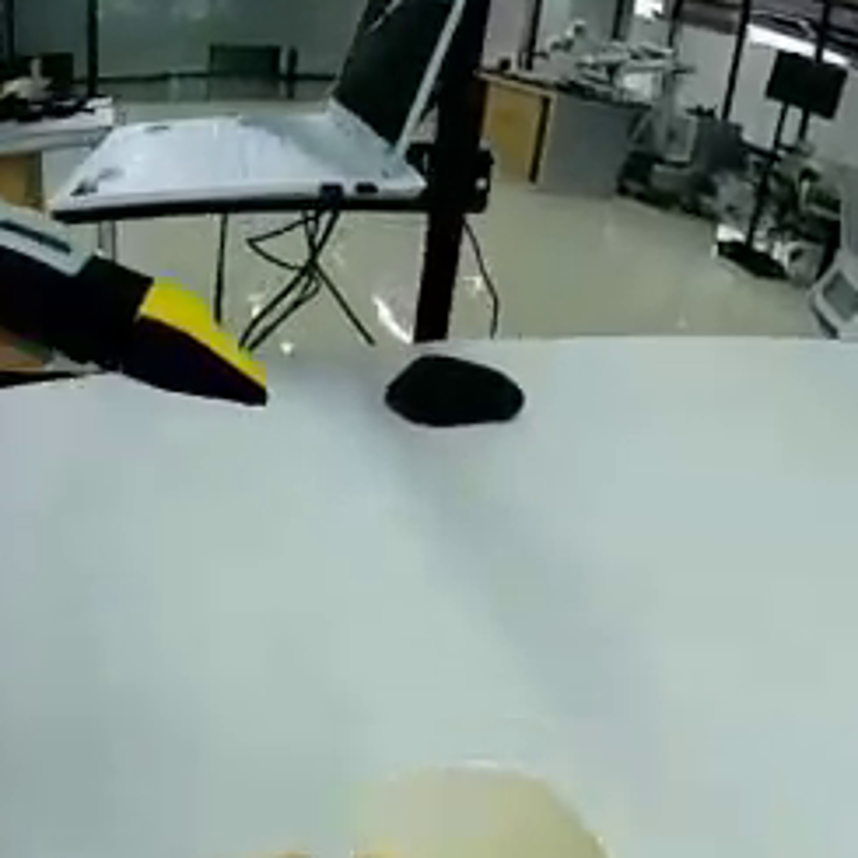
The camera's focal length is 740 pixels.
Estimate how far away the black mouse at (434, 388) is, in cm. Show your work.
Physical size: about 10.4 cm
Endpoints: (386, 388), (520, 388)
Size in the image = 520 - 386 = 134 px
Distance = focal length * physical size / size in the image = 740 * 10.4 / 134 = 57.4 cm
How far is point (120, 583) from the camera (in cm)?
37.7
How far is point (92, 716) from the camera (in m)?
0.31
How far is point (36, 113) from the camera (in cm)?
171.7
